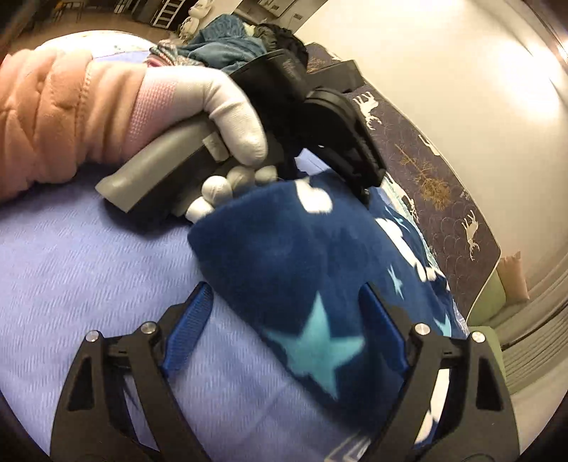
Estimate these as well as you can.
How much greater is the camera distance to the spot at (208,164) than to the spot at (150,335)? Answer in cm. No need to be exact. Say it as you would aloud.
Six centimetres
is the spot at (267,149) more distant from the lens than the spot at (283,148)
Nope
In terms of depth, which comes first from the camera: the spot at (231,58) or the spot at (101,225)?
The spot at (101,225)
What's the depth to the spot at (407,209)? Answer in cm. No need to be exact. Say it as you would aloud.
Eighty-six centimetres
